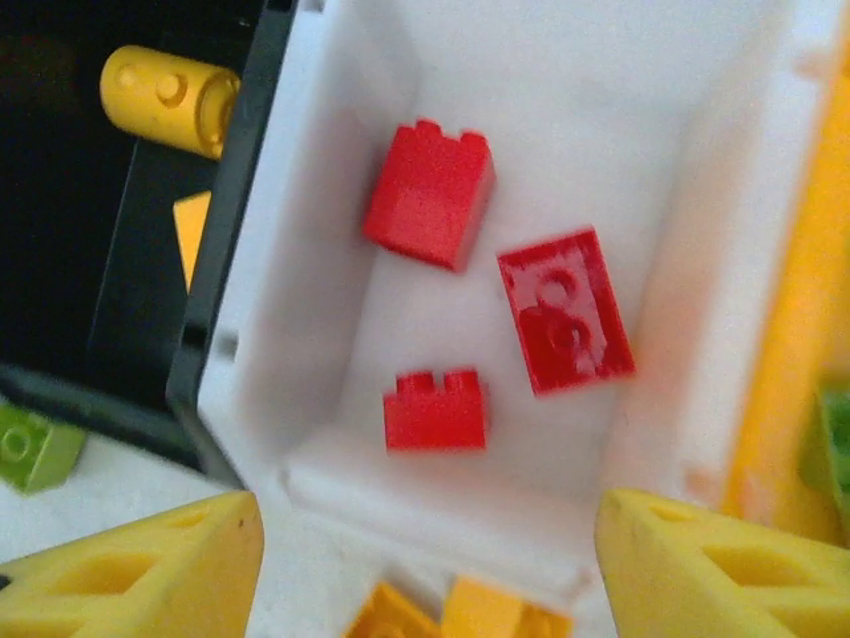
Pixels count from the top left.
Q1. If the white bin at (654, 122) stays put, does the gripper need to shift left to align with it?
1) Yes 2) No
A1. 2

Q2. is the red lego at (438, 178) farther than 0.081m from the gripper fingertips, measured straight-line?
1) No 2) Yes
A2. 2

